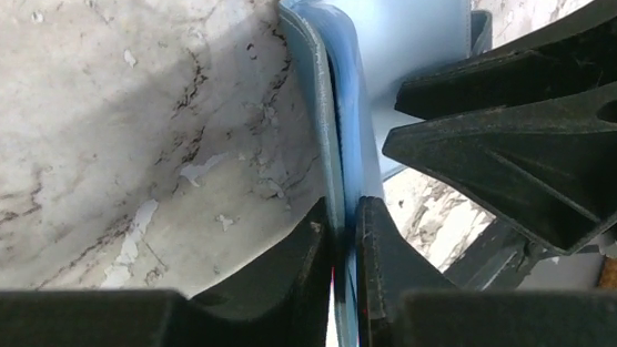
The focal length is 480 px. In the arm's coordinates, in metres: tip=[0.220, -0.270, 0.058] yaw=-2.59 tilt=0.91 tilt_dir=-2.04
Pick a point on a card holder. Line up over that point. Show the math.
Card holder: pixel (381, 23)
Going straight down, the gripper lands at: (253, 158)
Offset right in the image ≈ 0.052 m
Offset up in the image ≈ 0.044 m
Image right, in the arm's axes = (cos(yaw), sin(yaw)) = (cos(-2.59), sin(-2.59)) = (-0.852, -0.524)
Image up, in the arm's axes = (-sin(yaw), cos(yaw)) = (0.524, -0.852)
Move = offset right × image right + offset up × image up = 0.052 × (-0.852, -0.524) + 0.044 × (0.524, -0.852) = (-0.021, -0.065) m
Target = tip + move = (0.220, -0.270) + (-0.021, -0.065) = (0.199, -0.335) m
Length of the move = √((-0.021)² + (-0.065)²) = 0.068 m
Lined up before moving (within 0.02 m)? 0.068 ≥ 0.02, so no
